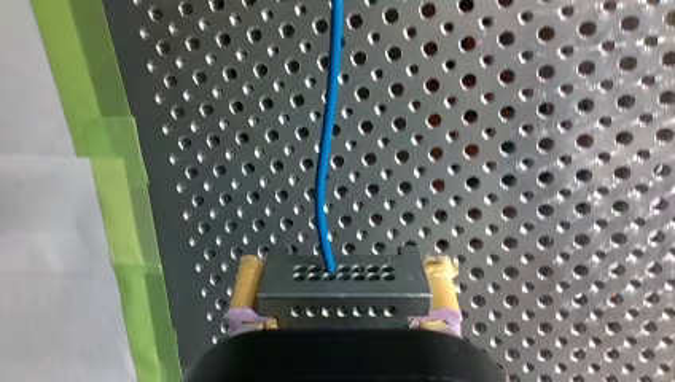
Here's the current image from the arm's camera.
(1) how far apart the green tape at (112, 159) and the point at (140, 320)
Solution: Roughly 12.6cm
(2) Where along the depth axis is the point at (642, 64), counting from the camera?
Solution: Roughly 25.0cm
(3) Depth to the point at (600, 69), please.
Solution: Roughly 25.5cm
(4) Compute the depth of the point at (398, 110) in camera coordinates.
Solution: Roughly 28.1cm
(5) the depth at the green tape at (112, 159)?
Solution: Roughly 32.9cm
